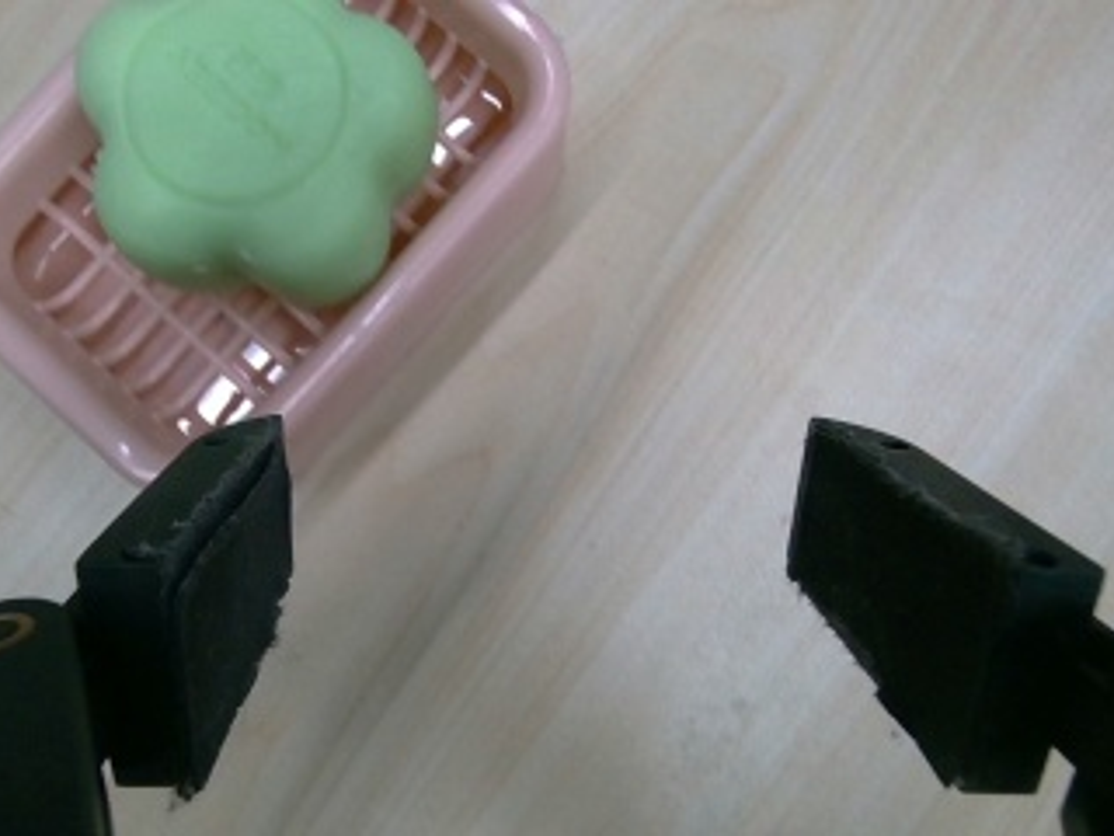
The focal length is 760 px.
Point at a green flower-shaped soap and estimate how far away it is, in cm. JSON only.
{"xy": [255, 141], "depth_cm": 12.8}
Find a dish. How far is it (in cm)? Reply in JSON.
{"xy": [489, 193], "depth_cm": 14.8}
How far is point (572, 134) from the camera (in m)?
0.180
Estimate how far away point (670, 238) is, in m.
0.178
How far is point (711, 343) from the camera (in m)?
0.177
